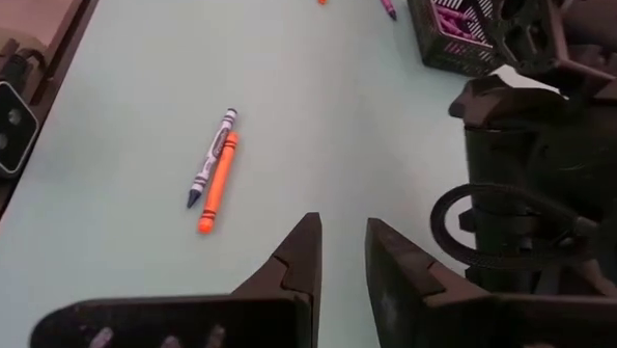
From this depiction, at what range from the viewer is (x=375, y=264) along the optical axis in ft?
0.298

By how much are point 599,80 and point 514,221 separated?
79 mm

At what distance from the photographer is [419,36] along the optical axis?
40.3 centimetres

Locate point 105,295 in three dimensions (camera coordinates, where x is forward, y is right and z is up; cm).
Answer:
(19.6, -11.9, -7.1)

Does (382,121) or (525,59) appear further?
(382,121)

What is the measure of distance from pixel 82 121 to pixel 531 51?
293 millimetres

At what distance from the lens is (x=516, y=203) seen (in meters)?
0.179

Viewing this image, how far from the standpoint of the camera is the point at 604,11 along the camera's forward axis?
0.492 ft

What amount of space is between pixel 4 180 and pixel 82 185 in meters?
0.042

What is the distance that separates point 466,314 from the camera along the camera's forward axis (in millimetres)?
48

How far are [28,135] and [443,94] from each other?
1.235ft

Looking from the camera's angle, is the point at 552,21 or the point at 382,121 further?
the point at 382,121

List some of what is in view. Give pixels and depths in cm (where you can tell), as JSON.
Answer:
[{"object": "black bin", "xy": [455, 28]}, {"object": "blue crayon", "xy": [212, 157], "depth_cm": 25.4}, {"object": "orange crayon", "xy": [219, 184], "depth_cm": 24.4}]

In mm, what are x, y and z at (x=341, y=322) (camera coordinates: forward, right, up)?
(225, 23, -100)

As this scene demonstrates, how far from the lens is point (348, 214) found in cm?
26.8

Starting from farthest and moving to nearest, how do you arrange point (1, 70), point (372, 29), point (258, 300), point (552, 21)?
point (372, 29), point (1, 70), point (552, 21), point (258, 300)

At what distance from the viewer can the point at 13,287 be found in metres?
0.187

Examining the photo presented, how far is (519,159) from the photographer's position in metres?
0.177
